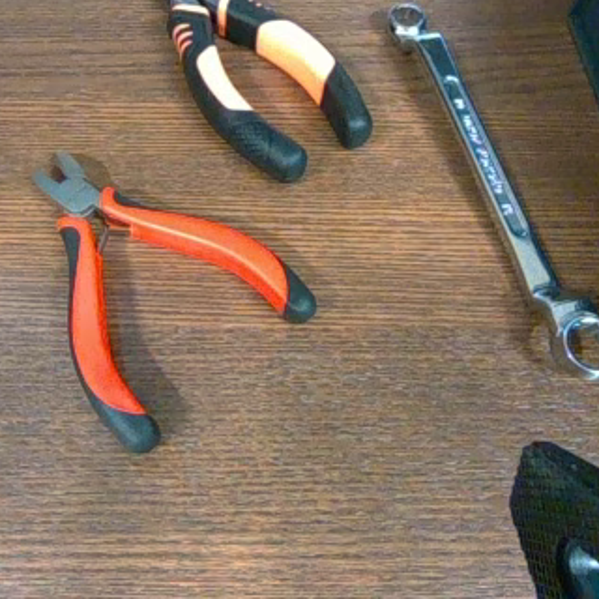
Q: What translation of the gripper, in its own frame, lands the fingertips on the wrench at (502, 178)?
1) 95 mm to the right, 5 mm up and 134 mm forward
2) 95 mm to the left, 5 mm up and 134 mm forward
A: 1
Q: For alignment with the red cutters at (88, 315), would you move the gripper left or right?
1) left
2) right
A: 1
Q: Still short of the red cutters at (88, 315) after the jaws advance 40 mm straight ahead?
1) Yes
2) No
A: 1
